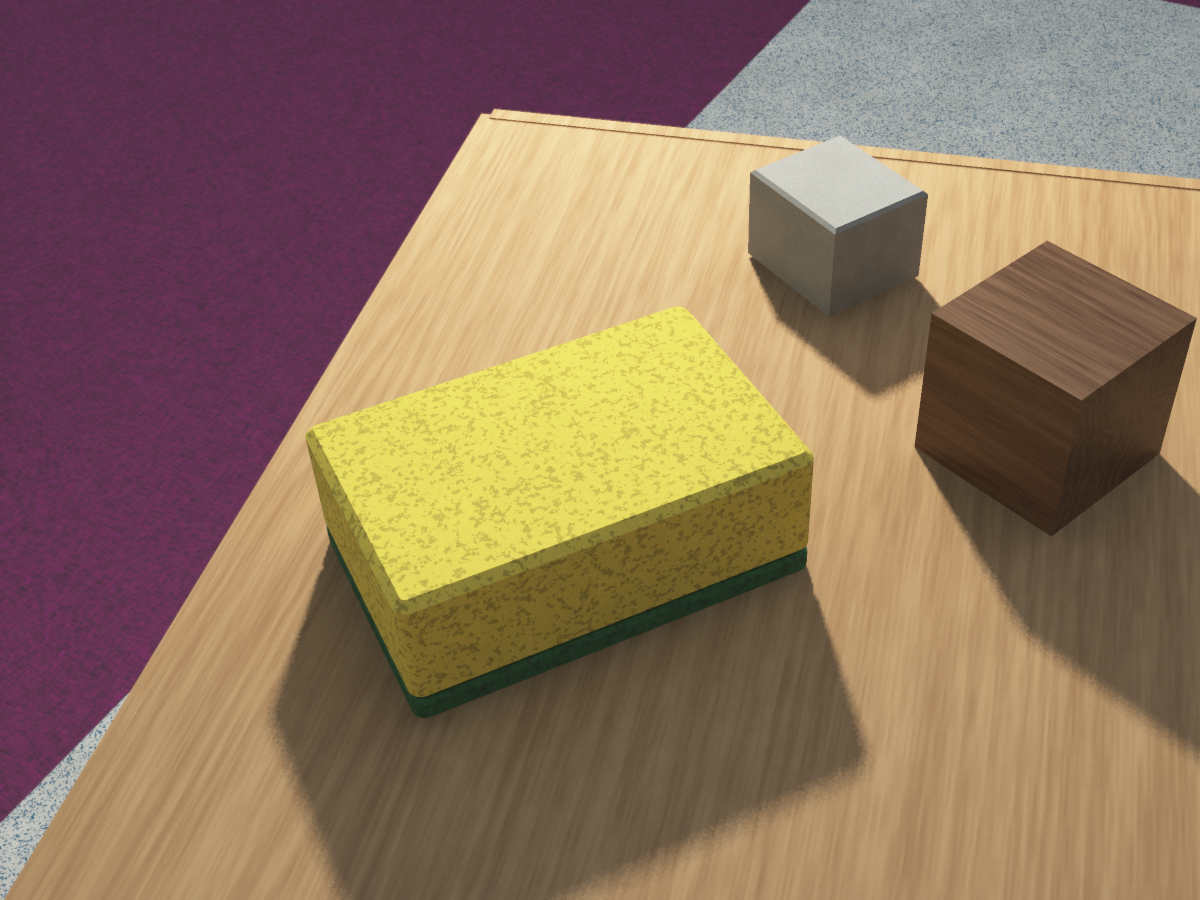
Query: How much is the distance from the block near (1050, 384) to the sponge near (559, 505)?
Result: About 10.9 centimetres
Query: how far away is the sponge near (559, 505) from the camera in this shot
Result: About 31.8 centimetres
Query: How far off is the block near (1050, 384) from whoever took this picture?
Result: About 33.1 centimetres
